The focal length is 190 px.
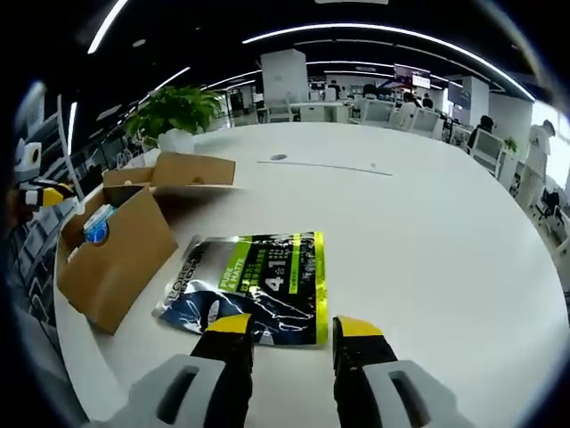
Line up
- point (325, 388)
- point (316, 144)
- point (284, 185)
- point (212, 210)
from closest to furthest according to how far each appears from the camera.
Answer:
point (325, 388) → point (212, 210) → point (284, 185) → point (316, 144)

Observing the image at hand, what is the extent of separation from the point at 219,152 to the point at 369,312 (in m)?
0.594

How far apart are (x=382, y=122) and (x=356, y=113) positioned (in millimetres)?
394

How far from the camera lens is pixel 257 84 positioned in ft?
14.157

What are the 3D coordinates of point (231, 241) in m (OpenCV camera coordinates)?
(-0.071, 0.014, 0.207)

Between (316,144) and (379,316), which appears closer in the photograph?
(379,316)

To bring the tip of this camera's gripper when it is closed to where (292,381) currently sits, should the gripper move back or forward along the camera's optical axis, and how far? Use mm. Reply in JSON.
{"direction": "back", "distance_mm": 32}

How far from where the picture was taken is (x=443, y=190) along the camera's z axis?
0.860 ft

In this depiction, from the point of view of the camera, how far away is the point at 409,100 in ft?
5.832

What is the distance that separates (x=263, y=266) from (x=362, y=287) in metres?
0.092

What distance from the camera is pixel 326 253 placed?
0.599 ft

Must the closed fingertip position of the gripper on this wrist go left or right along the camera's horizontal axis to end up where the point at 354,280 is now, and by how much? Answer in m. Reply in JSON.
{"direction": "right", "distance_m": 0.042}

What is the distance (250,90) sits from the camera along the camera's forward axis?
4.421 m

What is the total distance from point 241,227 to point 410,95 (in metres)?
3.027

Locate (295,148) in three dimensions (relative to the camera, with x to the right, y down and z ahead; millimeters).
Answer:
(5, -214, 465)

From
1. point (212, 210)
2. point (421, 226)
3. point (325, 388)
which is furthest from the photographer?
point (212, 210)

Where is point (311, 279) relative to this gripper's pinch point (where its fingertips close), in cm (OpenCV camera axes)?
(0.4, -1.2, 3.1)

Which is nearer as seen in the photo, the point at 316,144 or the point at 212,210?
the point at 212,210

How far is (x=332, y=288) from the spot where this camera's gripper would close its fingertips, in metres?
0.033

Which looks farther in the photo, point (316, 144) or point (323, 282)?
point (316, 144)

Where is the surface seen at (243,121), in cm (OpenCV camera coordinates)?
(-140.0, -303.1, 454.3)

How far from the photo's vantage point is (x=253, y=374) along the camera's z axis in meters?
0.100

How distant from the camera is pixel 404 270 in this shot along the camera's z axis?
15.4 centimetres

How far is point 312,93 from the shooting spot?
4268 millimetres

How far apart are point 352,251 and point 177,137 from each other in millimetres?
683

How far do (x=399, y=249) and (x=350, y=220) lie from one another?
69 millimetres

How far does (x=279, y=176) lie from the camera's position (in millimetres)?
334
